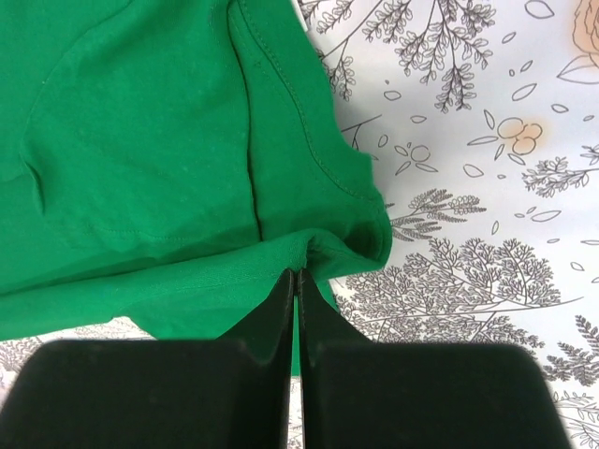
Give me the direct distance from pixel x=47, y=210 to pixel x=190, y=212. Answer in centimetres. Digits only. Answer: 11.6
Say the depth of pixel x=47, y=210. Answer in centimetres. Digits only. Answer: 25.2
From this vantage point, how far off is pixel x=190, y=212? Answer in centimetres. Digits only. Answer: 21.7
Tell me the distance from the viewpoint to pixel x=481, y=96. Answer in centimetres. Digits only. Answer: 14.6
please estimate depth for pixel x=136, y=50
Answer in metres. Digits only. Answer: 0.171
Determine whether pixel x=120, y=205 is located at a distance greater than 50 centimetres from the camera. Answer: No.
